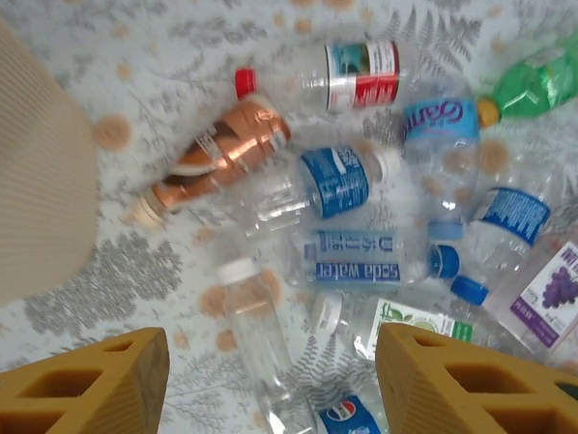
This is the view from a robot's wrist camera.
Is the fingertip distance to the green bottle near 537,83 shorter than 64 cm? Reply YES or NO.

YES

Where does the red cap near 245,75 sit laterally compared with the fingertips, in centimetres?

2.4 cm to the left, more or less.

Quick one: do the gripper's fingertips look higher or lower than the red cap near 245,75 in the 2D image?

The gripper's fingertips are lower in the 2D image.

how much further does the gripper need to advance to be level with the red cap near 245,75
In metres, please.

0.318 m.

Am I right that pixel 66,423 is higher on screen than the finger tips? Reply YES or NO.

NO.

